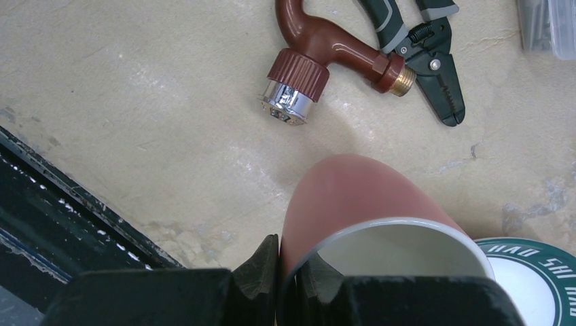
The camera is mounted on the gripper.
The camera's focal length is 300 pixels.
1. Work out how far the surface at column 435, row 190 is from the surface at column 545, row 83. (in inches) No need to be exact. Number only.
4
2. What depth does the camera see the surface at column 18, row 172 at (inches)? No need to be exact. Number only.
9
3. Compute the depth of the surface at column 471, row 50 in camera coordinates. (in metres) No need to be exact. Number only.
0.21
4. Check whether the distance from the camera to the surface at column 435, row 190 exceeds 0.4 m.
no
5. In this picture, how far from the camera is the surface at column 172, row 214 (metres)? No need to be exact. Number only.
0.25
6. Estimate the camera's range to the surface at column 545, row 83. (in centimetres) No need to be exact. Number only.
22
